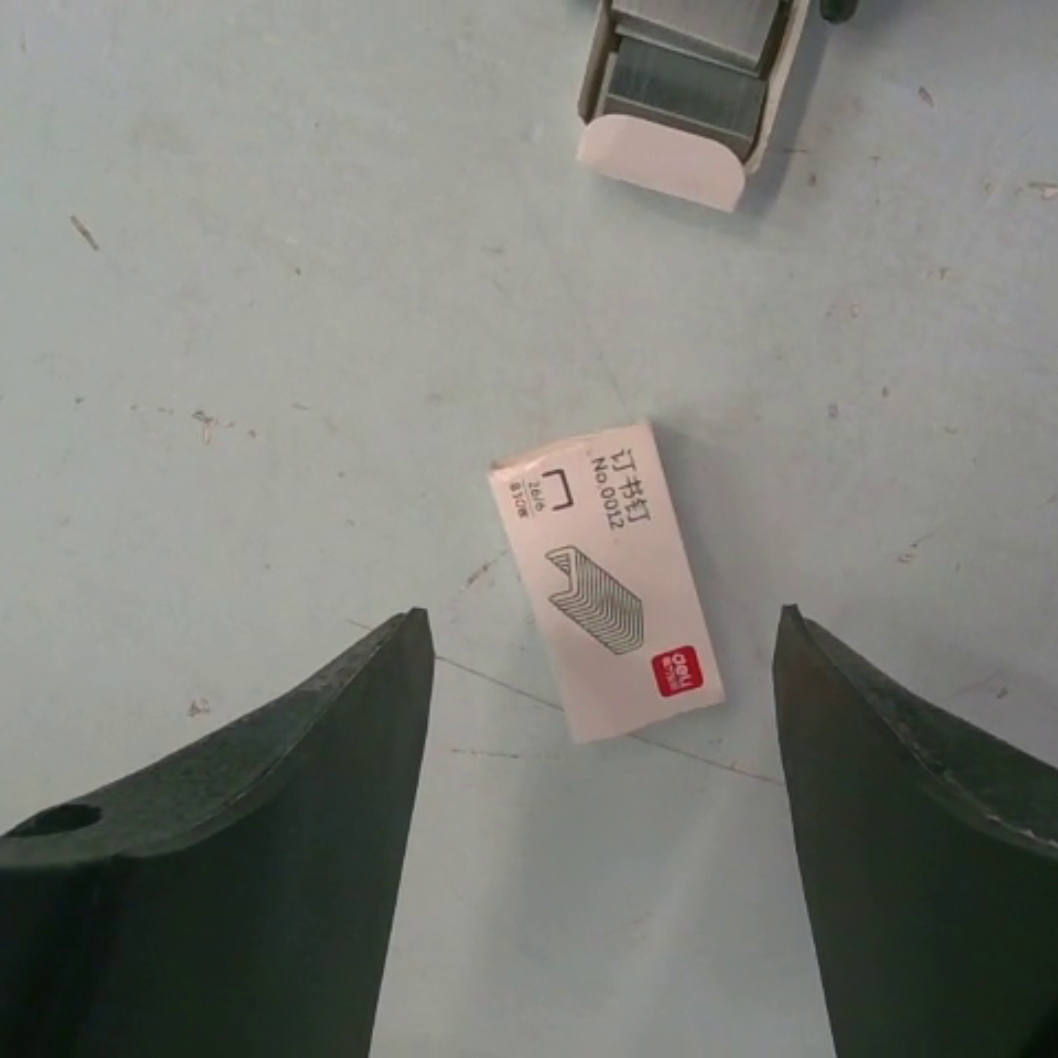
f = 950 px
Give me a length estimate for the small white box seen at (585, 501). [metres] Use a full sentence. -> The longest visible dimension of the small white box seen at (585, 501) is 0.05 m.
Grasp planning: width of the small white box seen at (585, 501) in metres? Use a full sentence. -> A grasp on the small white box seen at (585, 501) requires a jaw opening of about 0.03 m.
